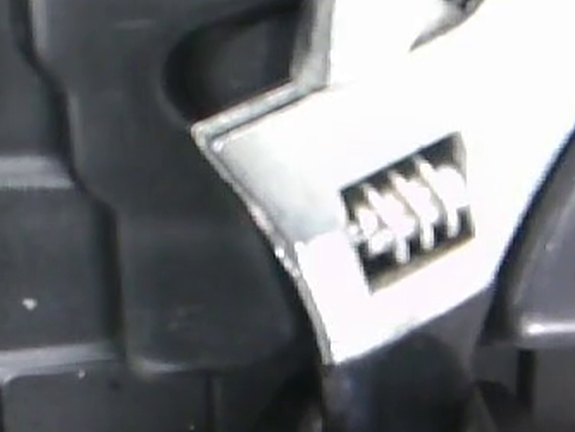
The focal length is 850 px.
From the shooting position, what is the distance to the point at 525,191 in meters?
0.107

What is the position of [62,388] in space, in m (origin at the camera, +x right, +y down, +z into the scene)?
(-0.033, 0.025, 0.128)

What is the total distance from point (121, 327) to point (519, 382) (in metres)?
0.069

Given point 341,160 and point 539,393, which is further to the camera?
point 539,393

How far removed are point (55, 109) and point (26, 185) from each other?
1.2cm

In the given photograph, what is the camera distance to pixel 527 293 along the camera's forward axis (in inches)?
4.52

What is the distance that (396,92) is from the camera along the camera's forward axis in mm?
98

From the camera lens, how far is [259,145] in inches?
3.74

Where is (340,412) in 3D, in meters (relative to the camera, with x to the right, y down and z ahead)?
(0.006, 0.024, 0.104)

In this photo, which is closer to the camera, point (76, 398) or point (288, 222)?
point (288, 222)

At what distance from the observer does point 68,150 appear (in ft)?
0.361

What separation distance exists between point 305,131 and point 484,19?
2.6 cm

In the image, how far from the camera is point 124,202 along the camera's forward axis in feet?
0.359

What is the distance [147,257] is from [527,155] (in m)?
0.050

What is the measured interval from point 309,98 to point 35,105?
0.037 meters

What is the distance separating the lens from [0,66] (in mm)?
110

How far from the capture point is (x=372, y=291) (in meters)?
0.103

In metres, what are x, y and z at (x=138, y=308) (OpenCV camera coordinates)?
(-0.019, 0.012, 0.114)

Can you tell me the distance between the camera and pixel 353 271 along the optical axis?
101 mm

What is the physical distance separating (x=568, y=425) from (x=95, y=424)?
80mm
